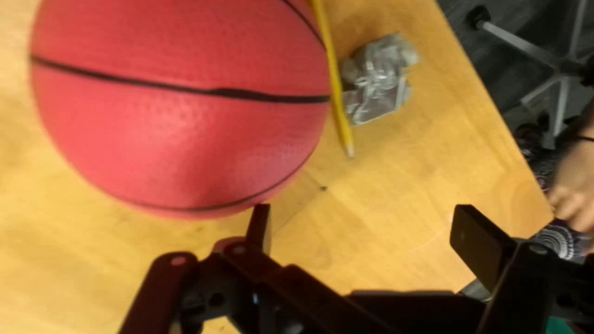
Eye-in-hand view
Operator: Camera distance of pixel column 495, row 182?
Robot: 12.4 inches
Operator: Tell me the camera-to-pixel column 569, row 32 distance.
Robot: 48.8 inches
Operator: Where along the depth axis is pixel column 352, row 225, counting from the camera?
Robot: 11.7 inches
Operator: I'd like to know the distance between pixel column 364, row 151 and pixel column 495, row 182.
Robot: 5.6 inches
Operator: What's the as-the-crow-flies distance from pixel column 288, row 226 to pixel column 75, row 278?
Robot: 6.5 inches
